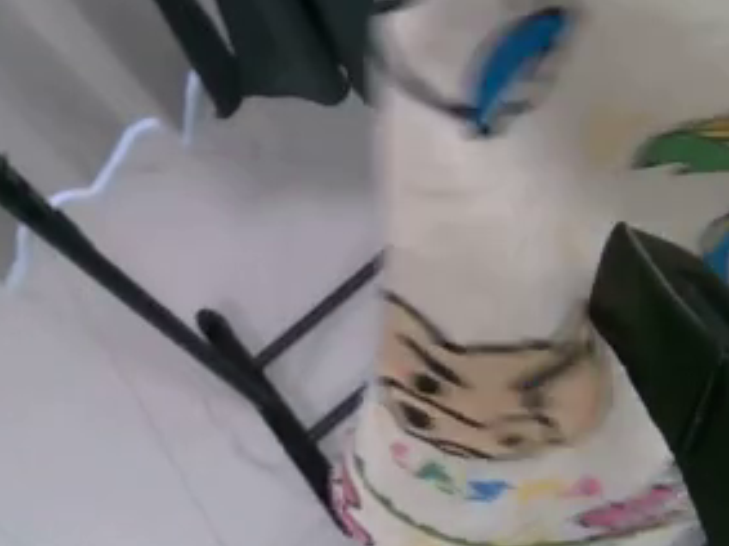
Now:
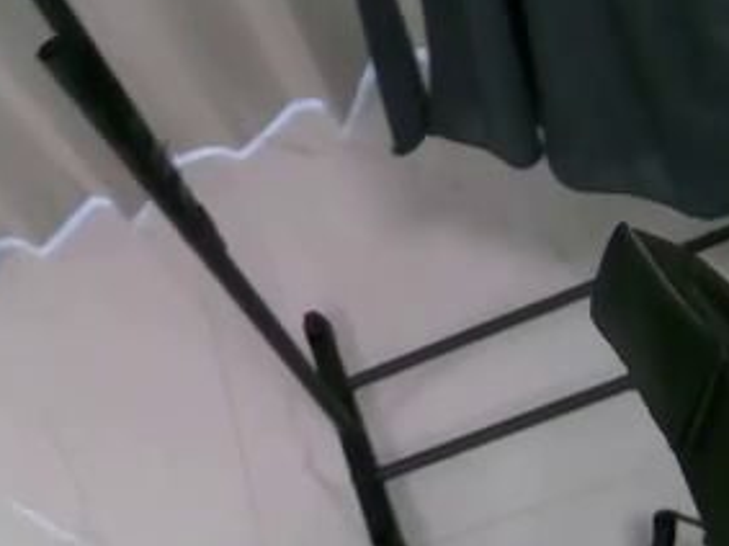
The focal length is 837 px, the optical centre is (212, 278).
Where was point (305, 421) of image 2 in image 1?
[224, 413]
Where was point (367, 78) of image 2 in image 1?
[191, 85]
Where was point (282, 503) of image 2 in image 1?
[225, 497]
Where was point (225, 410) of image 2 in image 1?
[146, 430]
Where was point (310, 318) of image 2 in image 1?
[202, 314]
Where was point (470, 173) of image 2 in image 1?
[300, 140]
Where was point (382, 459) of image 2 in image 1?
[307, 423]
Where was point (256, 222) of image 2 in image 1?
[124, 247]
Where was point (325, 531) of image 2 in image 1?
[274, 508]
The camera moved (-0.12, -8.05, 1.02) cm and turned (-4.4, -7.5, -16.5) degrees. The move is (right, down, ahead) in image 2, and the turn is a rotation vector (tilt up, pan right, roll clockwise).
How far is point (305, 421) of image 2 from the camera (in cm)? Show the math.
Same point in image 1: (224, 413)
Lens distortion: small
With the camera's turn undone = (224, 413) rotated by (4.4, 7.5, 16.5) degrees = (303, 363)
Parallax in y = 363 - 421 = -58 px
Pixels from centre = 363 - 278 = 85 px
Depth = (focal length · move down - pixels from centre · move ahead) / parallax = (837 · (-8.05) - 85 · 1.02) / (-58) = (-6737.85 - 86.7) / (-58) = -6824.55 / (-58) = 117.7 cm
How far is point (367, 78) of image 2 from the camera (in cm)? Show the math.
Same point in image 1: (191, 85)
Lens distortion: small
With the camera's turn undone = (191, 85) rotated by (4.4, 7.5, 16.5) degrees = (367, 33)
Parallax in y = 33 - 78 = -45 px
Pixels from centre = 33 - 278 = -245 px
Depth = (focal length · move down - pixels from centre · move ahead) / parallax = (837 · (-8.05) - (-245) · 1.02) / (-45) = (-6737.85 - (-249.9)) / (-45) = -6487.95 / (-45) = 144.2 cm
